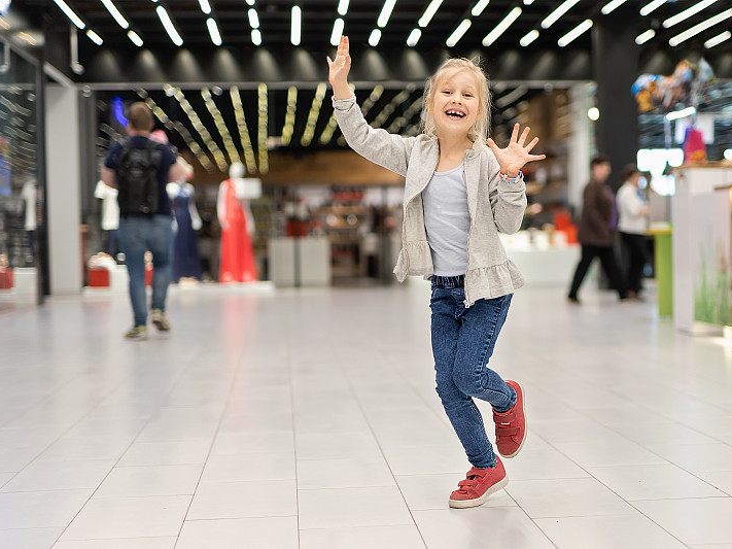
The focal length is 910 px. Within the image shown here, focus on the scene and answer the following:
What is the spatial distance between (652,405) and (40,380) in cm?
308

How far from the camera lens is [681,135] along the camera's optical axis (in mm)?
8283

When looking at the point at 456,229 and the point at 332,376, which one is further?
the point at 332,376

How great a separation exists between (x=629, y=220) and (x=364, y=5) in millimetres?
3720

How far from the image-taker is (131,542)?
219 cm

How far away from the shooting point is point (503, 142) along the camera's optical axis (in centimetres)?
1570

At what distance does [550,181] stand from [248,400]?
38.3ft

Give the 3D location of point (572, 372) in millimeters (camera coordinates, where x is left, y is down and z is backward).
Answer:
(-1111, 525, -4855)

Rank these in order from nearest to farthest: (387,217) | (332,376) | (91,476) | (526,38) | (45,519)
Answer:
(45,519)
(91,476)
(332,376)
(526,38)
(387,217)

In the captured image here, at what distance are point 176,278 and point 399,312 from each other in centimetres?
472

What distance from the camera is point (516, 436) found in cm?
259

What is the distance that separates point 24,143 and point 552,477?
8.18 m

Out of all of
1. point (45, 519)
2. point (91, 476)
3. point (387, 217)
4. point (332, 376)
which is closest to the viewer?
point (45, 519)

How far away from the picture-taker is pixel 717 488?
2562 millimetres

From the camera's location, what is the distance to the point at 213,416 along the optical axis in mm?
3790

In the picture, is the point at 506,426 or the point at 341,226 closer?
the point at 506,426

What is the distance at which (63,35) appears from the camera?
446 inches

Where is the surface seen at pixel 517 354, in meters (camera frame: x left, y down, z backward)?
(-0.93, 0.50, -5.59)

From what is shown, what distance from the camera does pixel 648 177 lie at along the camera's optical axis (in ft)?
43.6

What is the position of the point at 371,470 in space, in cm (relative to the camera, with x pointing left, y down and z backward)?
(-2, 62, -286)

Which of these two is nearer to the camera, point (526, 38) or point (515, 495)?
point (515, 495)

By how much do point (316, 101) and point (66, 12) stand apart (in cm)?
461

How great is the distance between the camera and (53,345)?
635 cm
